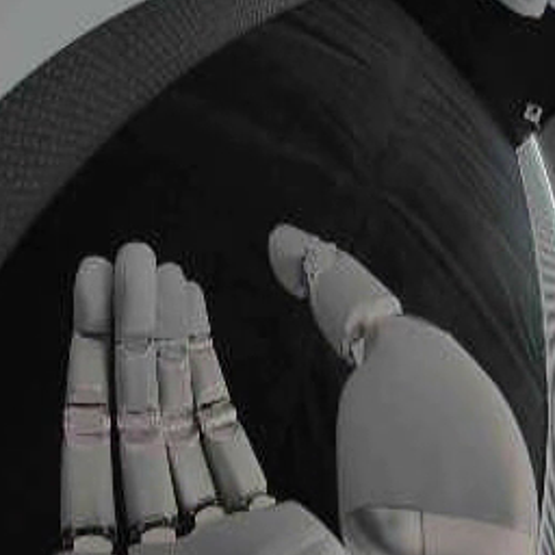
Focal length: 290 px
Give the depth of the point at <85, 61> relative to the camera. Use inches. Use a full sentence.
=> Measured from the camera, the point at <85, 61> is 6.7 inches away.
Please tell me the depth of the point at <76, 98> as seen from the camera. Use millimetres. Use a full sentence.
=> The range from the camera to the point at <76, 98> is 183 millimetres.
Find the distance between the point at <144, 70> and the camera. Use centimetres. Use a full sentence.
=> The distance between the lens and the point at <144, 70> is 24.4 centimetres.
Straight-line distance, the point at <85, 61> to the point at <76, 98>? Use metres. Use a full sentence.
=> Between the point at <85, 61> and the point at <76, 98>, the distance is 0.025 metres.
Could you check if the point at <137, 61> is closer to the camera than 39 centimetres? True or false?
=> true
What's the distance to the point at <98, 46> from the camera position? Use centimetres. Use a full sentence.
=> From the viewpoint of this photo, the point at <98, 46> is 17.4 centimetres away.
